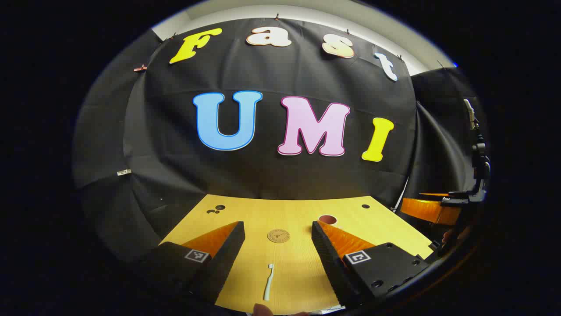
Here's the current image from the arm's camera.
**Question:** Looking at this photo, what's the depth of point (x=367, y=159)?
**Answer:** ~0.704 meters

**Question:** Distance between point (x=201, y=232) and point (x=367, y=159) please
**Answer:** ~0.931 meters

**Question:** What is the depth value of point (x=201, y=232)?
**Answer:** ~0.438 meters

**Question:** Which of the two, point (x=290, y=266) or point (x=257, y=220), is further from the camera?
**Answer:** Point (x=257, y=220)

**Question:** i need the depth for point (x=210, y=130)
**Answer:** ~0.577 meters

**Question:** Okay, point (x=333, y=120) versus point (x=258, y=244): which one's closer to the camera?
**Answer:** Point (x=258, y=244)

